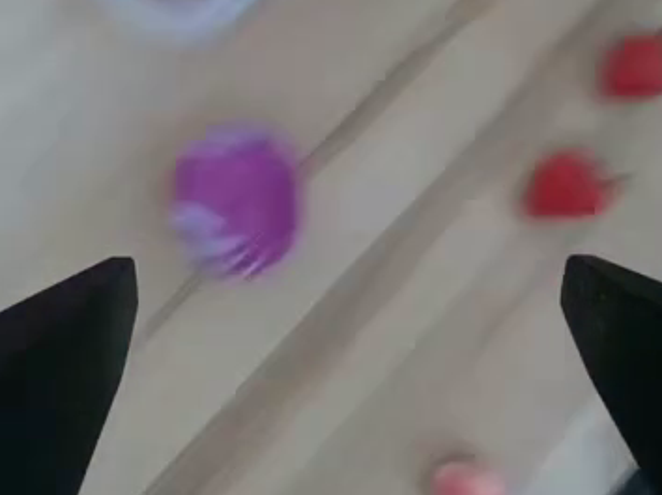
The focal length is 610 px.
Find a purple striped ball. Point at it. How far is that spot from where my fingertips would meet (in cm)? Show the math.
Where the fingertips would meet: pixel (356, 288), depth ≈ 11.0 cm
Purple striped ball: pixel (236, 200), depth ≈ 19.8 cm
Ahead = object depth − fingertip depth = 19.8 − 11.0 = 8.8 cm
Right of the fingertips ≈ -3.1 cm
Down from the fingertips ≈ -1.3 cm
Total distance = √(ahead² + right² + down²) = √(8.8² + (-3.1)² + (-1.3)²) = 9.4 cm
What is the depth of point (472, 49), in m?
0.270
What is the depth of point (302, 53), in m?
0.249
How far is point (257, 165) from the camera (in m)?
0.204
